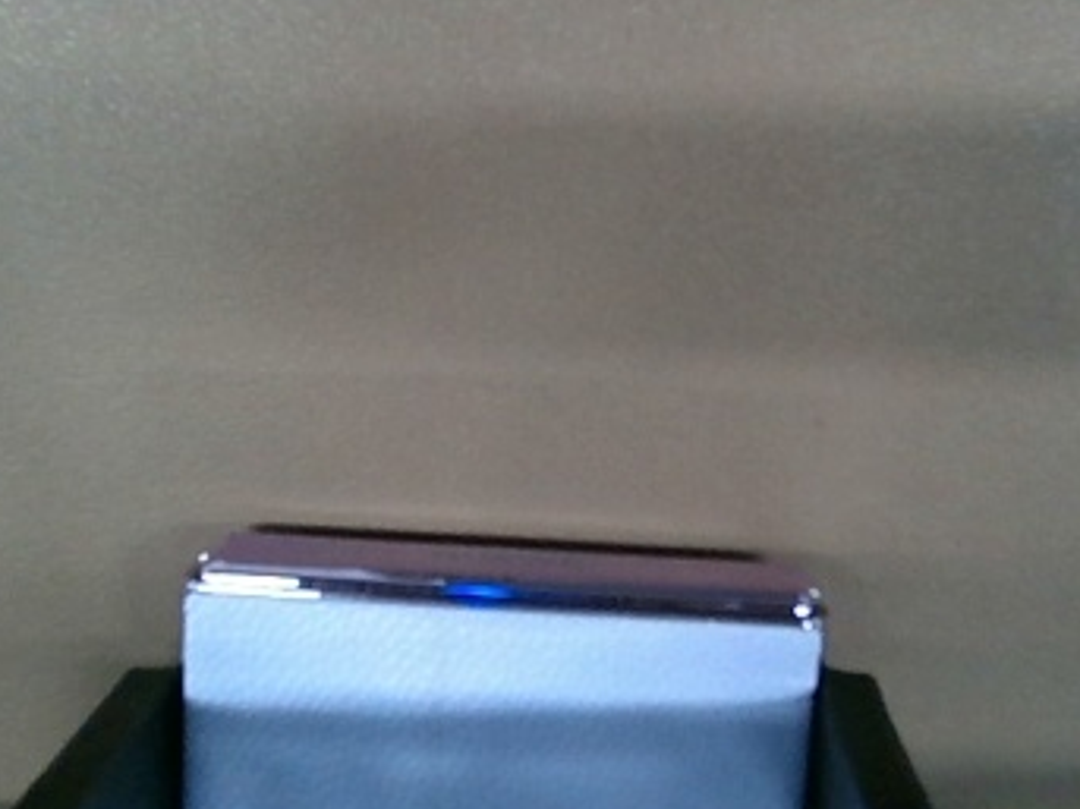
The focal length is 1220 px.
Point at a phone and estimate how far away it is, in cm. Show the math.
Position in the image: (495, 772)
Edge pixels: (187, 774), (804, 786)
Apparent size = √((804 - 187)² + (786 - 774)²) = 617 px
True size ≈ 7.2 cm
Depth = focal length × true size / apparent size = 1220 × 7.2 / 617 = 14.2 cm
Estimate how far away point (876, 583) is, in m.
0.15
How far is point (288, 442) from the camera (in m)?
0.15
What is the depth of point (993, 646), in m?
0.16
